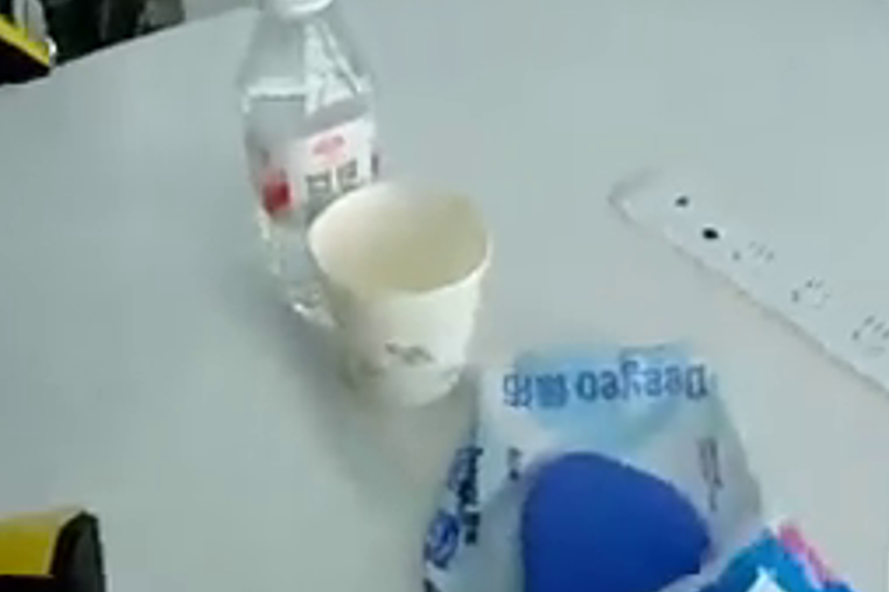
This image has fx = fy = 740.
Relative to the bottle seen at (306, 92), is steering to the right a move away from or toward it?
away from
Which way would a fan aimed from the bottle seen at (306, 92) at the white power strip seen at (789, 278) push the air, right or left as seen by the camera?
right
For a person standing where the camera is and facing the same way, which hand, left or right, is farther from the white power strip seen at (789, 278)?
left
